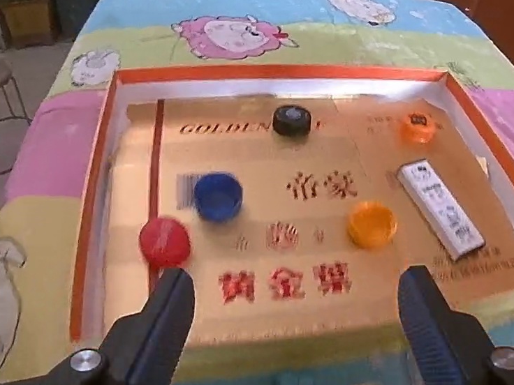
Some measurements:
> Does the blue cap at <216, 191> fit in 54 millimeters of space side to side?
Yes.
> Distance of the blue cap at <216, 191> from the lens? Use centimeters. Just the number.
25.8
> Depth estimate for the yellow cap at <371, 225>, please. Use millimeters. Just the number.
264
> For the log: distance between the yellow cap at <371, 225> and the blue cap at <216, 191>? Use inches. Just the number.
3.9
